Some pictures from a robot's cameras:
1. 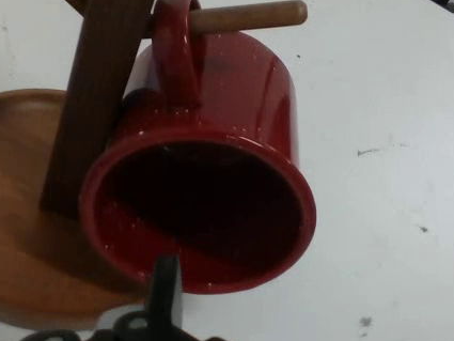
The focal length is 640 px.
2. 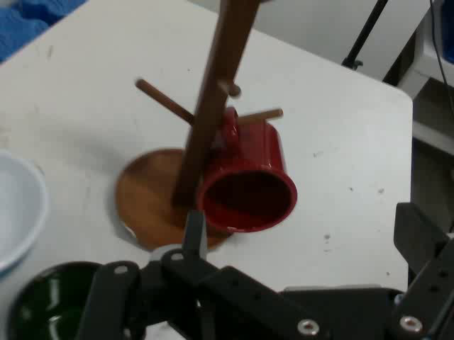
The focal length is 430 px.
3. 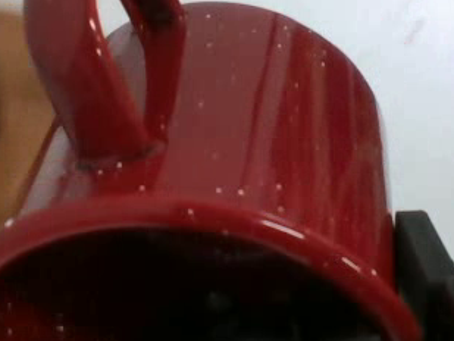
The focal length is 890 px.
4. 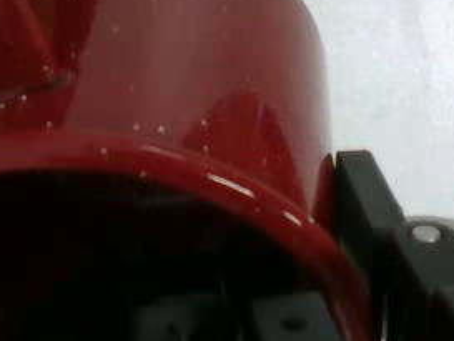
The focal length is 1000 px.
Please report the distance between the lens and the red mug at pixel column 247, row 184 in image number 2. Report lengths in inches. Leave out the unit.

19.1

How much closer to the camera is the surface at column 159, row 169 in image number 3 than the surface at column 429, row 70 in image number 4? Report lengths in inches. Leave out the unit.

7.0

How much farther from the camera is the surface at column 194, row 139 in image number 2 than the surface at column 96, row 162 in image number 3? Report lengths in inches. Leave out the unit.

9.9

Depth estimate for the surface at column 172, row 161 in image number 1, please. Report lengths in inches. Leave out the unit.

13.9

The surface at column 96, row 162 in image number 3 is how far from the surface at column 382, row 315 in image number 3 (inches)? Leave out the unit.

2.1

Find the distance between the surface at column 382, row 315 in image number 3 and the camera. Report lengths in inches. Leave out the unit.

5.7

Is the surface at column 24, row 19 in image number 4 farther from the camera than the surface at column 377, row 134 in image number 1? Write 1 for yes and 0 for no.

0

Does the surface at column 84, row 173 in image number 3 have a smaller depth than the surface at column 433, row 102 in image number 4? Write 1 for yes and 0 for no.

1

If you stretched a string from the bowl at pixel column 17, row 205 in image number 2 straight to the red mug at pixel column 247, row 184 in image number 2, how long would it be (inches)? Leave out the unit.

9.4

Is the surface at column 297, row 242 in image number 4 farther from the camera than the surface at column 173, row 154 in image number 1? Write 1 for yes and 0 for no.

0

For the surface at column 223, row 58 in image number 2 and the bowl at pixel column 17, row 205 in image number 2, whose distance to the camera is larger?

bowl at pixel column 17, row 205 in image number 2

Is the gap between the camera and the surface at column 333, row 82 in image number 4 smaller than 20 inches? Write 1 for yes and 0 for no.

1

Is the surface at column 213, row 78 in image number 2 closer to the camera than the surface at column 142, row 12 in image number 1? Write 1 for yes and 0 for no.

0

